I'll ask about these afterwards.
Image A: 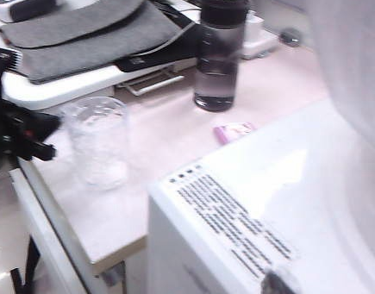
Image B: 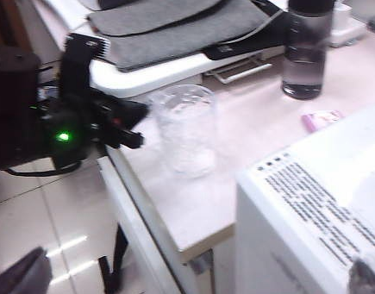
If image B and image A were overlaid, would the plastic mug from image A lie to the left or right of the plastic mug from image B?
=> left
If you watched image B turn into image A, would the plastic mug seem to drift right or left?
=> left
